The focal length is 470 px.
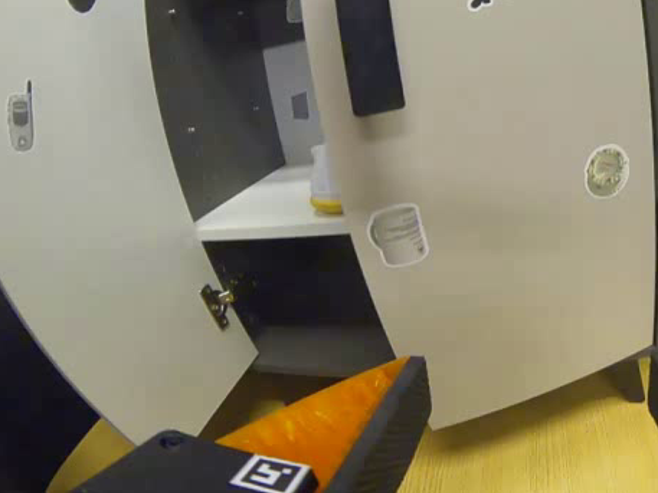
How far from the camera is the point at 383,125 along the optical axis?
0.892 feet

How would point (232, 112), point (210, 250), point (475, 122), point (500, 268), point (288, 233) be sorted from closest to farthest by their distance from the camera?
point (475, 122), point (500, 268), point (288, 233), point (210, 250), point (232, 112)

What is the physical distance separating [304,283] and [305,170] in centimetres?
21.0

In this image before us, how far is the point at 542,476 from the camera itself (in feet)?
1.405

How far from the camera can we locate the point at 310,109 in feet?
2.298

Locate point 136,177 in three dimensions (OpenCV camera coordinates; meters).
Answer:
(-0.206, -0.064, 0.441)

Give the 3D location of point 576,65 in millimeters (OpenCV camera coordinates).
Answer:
(167, -144, 263)

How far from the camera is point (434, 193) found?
0.295 meters

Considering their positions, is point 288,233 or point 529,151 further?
point 288,233

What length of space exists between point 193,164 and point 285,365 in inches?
11.41

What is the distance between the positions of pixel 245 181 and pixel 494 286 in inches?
16.44

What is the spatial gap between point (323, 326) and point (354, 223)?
36.4 centimetres

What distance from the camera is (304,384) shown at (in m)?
0.714

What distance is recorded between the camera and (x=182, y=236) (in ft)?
1.648

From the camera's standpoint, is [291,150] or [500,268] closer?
[500,268]

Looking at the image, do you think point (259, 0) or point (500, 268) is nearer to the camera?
point (500, 268)

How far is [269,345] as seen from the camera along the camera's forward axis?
620mm

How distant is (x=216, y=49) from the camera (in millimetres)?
569

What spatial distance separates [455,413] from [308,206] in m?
0.281

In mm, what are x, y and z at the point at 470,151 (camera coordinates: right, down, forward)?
(92, -71, 285)

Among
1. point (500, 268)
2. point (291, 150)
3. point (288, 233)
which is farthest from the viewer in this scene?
point (291, 150)

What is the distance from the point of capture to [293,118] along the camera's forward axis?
2.352 feet

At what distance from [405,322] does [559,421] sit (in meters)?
0.324
